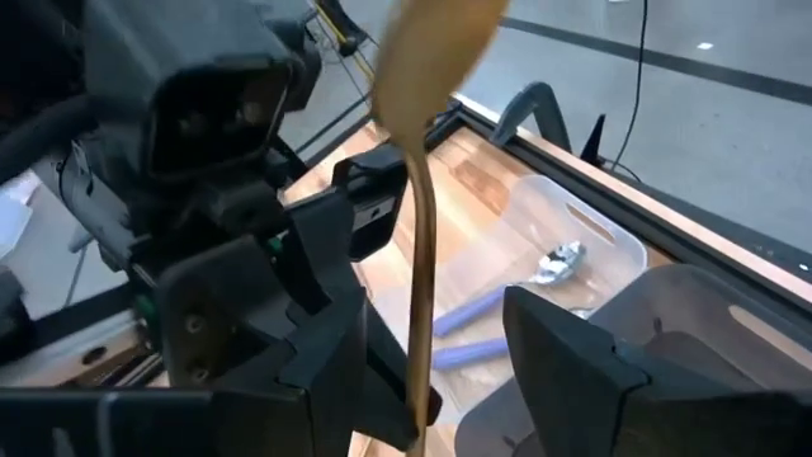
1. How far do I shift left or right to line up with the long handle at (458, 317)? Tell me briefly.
Just about 1.7 inches right.
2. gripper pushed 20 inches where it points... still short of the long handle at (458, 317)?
no
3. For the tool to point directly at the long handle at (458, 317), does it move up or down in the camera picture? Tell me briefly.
In the picture, down.
